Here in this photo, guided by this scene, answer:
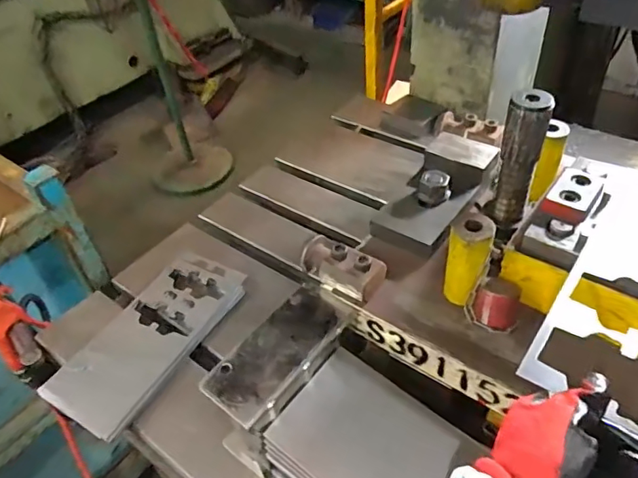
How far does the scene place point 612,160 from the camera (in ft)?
4.083

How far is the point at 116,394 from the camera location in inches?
24.62

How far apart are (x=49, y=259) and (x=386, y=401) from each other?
2.596ft

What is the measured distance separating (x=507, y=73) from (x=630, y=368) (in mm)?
752

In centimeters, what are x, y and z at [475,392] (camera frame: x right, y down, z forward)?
(15.2, 14.9, 50.0)

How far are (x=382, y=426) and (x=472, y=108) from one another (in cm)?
71.3

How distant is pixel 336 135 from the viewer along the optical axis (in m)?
1.031

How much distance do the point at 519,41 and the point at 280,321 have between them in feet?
2.584

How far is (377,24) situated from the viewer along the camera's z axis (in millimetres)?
1205

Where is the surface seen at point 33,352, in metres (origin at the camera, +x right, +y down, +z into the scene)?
(-0.378, 0.150, 0.681)

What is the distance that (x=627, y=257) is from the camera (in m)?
0.455

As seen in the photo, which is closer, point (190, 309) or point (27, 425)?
point (190, 309)

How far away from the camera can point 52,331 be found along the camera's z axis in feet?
2.382

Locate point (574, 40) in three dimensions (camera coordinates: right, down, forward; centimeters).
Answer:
(87.5, -68.0, 176.2)

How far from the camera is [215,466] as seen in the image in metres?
0.734

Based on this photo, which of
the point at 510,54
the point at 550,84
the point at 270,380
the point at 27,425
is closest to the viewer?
the point at 270,380

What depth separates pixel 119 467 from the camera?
1397mm

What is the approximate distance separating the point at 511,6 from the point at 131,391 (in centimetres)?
57.0

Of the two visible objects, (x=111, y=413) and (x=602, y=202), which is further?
(x=111, y=413)

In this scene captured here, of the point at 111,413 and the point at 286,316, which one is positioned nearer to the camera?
the point at 286,316

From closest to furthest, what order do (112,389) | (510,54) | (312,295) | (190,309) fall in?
(312,295)
(112,389)
(190,309)
(510,54)

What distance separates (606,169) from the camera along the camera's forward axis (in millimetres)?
549

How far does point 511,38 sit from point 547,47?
909 mm
